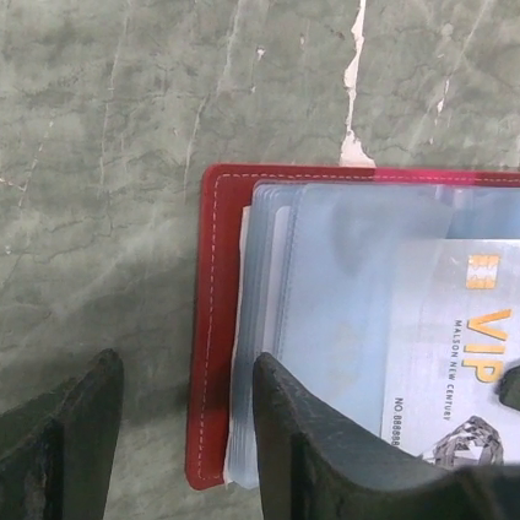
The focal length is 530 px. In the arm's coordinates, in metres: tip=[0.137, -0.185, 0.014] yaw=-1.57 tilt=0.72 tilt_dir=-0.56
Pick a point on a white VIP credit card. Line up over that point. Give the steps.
White VIP credit card: pixel (481, 315)
Where the gripper would land: (171, 346)
Offset right in the image ≈ 0.092 m
Offset up in the image ≈ 0.008 m
Image right, in the arm's axes = (cos(yaw), sin(yaw)) = (cos(-1.57), sin(-1.57)) = (0.001, -1.000)
Image up, in the arm's axes = (-sin(yaw), cos(yaw)) = (1.000, 0.001)
Move = offset right × image right + offset up × image up = 0.092 × (0.001, -1.000) + 0.008 × (1.000, 0.001) = (0.008, -0.092) m
New position = tip + move = (0.137, -0.185) + (0.008, -0.092) = (0.145, -0.277) m
Distance to move = √(0.008² + (-0.092)²) = 0.092 m
Lined up before the move (within 0.02 m)? 0.092 ≥ 0.02, so no
